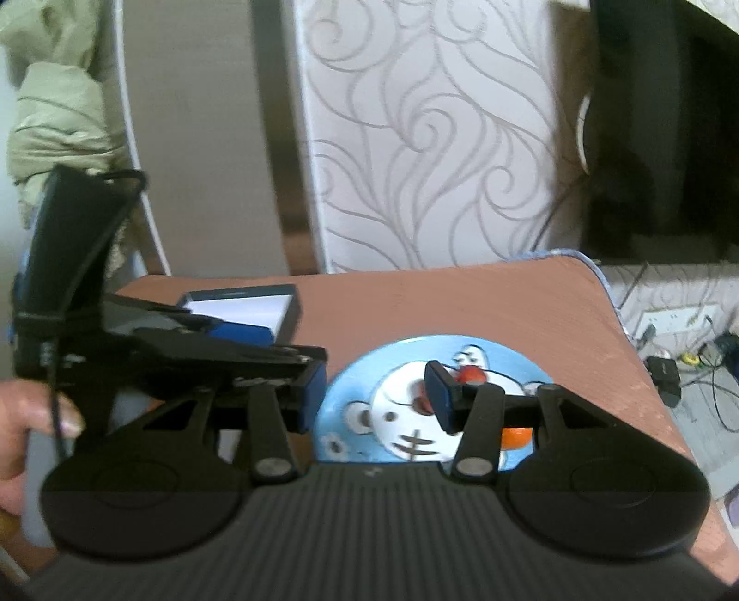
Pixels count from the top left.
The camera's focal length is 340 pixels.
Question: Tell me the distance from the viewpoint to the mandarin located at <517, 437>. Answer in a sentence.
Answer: From where the picture was taken, the mandarin located at <517, 437> is about 21.6 centimeters away.

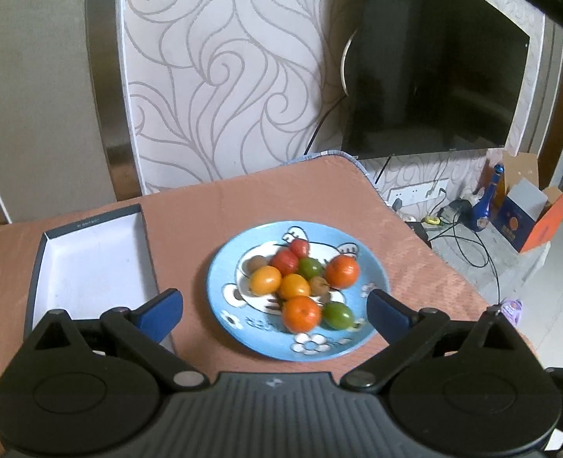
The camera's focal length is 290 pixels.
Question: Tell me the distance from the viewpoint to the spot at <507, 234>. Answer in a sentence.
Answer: From where the picture was taken, the spot at <507, 234> is about 102.4 centimeters away.

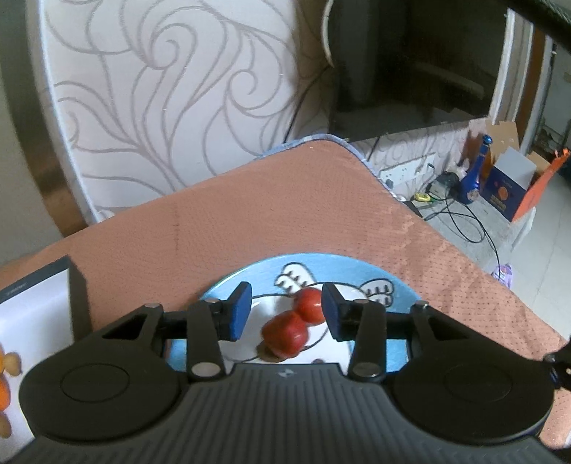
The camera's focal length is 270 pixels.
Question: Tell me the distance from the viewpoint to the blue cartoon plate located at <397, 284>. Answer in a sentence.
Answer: From where the picture was taken, the blue cartoon plate located at <397, 284> is about 21.3 centimeters away.

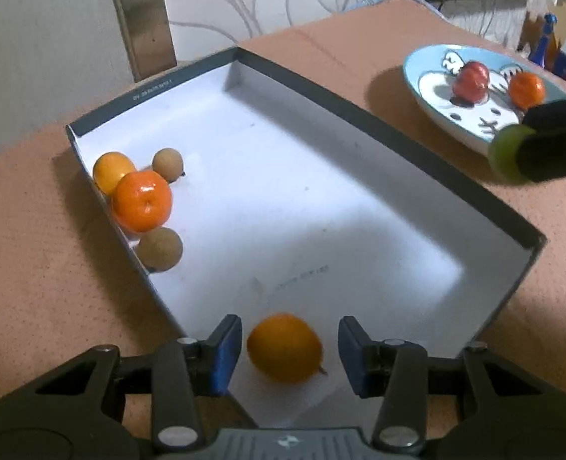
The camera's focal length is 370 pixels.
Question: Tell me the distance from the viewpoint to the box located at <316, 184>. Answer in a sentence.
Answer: From where the picture was taken, the box located at <316, 184> is about 25.5 centimeters away.

